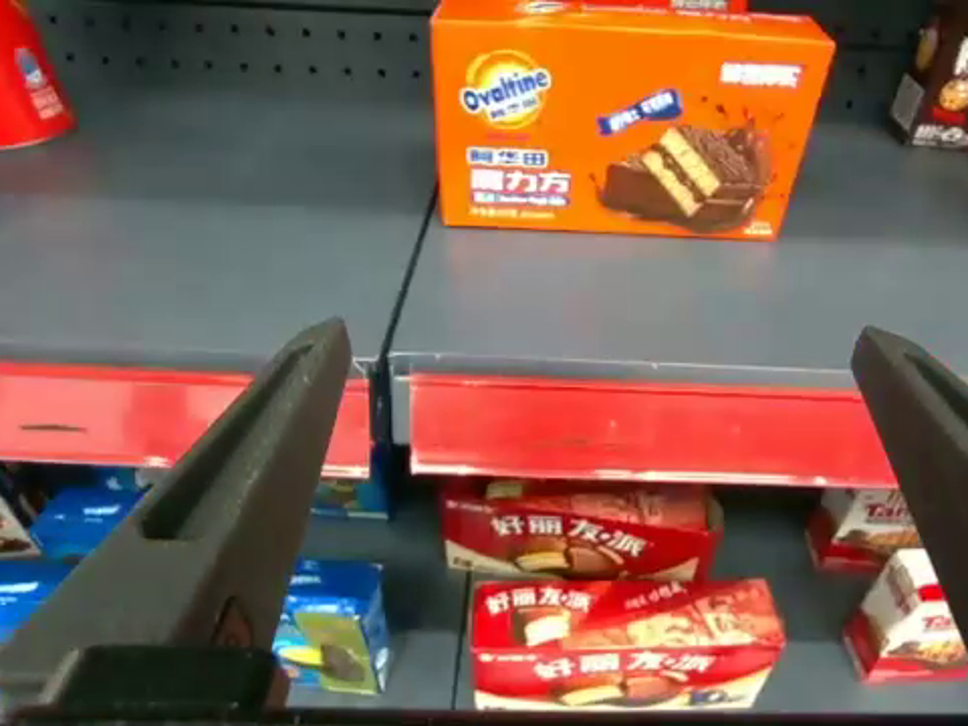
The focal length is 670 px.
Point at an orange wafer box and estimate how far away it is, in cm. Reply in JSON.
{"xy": [622, 117], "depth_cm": 29.0}
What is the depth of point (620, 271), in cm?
30.5
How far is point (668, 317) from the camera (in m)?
0.282
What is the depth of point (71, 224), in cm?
31.9
